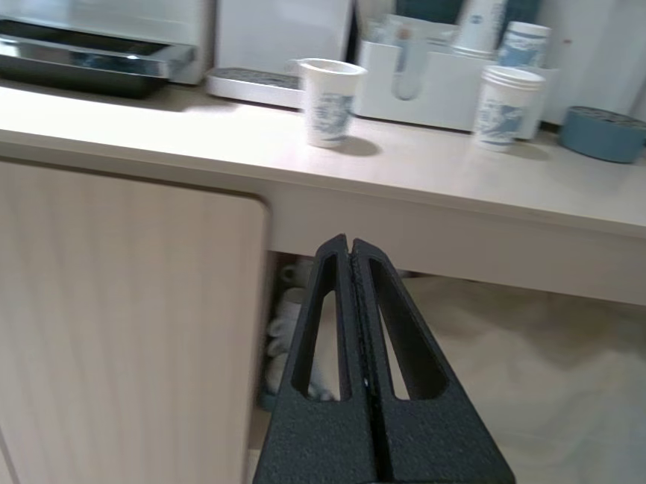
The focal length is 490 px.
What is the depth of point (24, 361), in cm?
68.7
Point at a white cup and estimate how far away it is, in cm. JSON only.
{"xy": [332, 77], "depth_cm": 53.5}
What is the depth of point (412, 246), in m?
0.559
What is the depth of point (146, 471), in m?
0.818
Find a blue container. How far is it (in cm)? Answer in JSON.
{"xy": [603, 135], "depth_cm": 70.2}
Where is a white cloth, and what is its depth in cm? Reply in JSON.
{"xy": [580, 370], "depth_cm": 78.6}
